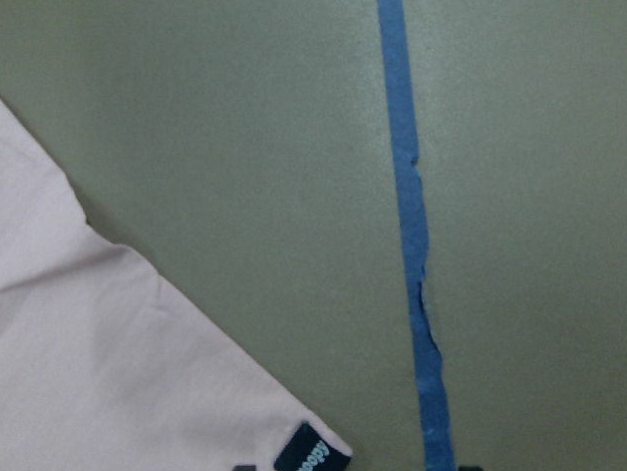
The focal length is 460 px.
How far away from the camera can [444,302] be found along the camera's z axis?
167mm

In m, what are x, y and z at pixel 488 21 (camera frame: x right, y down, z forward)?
(0.070, -0.085, 0.183)

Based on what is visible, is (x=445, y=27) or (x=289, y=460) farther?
(x=445, y=27)

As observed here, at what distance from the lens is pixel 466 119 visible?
177mm

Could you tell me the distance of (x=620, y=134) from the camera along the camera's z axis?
0.17m

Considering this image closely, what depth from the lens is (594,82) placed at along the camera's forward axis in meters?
0.17

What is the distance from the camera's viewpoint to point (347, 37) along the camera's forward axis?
0.19 m

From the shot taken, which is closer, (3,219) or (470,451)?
(470,451)

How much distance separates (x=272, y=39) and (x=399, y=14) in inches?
2.07

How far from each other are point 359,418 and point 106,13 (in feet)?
0.65

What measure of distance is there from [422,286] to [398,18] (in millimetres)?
109

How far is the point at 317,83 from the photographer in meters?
0.19

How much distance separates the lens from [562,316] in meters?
0.16

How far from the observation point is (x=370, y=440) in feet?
0.53

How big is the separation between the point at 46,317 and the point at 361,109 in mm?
148

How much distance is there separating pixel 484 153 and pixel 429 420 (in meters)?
0.10

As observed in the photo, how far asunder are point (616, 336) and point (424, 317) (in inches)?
2.61

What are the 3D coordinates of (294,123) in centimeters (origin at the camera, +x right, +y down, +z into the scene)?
(-0.8, -4.5, 18.4)

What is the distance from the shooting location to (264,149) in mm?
183

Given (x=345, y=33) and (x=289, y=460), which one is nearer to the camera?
(x=289, y=460)

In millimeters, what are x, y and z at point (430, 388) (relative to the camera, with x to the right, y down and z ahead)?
(41, 54, 163)
